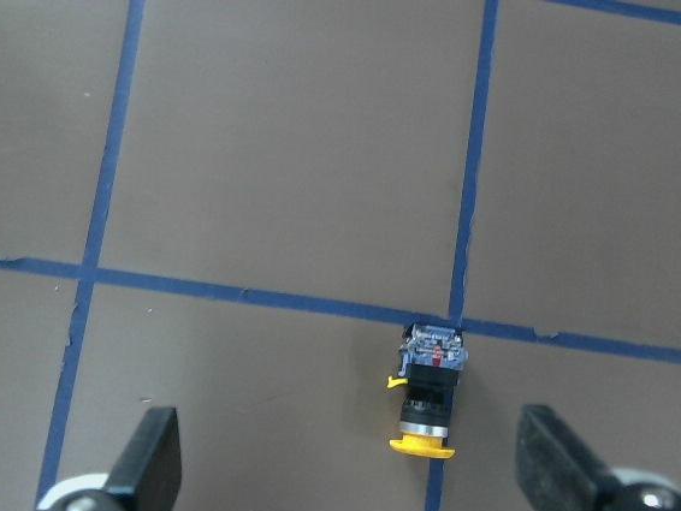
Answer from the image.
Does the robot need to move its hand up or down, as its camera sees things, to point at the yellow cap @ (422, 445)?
down
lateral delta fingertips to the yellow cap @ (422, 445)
2.1 inches to the right
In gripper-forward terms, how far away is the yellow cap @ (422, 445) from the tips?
~6.2 inches
